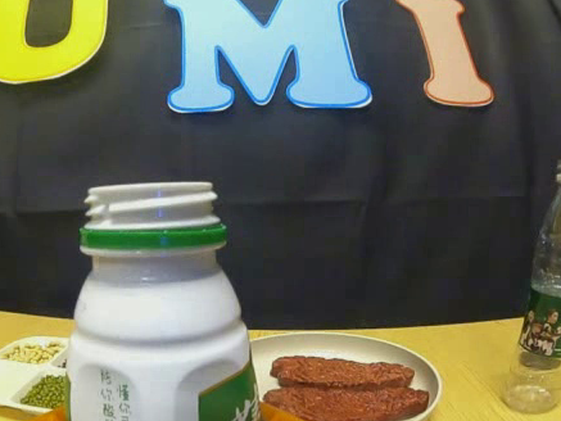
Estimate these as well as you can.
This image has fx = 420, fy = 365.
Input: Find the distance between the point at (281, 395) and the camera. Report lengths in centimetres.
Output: around 27.0 centimetres
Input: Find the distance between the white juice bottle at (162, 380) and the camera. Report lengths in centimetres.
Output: around 8.3 centimetres
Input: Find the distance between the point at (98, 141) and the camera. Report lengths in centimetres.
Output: around 54.3 centimetres
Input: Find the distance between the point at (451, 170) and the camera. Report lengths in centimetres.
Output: around 60.2 centimetres
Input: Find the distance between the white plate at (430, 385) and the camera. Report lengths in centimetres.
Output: around 29.7 centimetres
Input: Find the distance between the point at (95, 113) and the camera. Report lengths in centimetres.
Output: around 54.1 centimetres
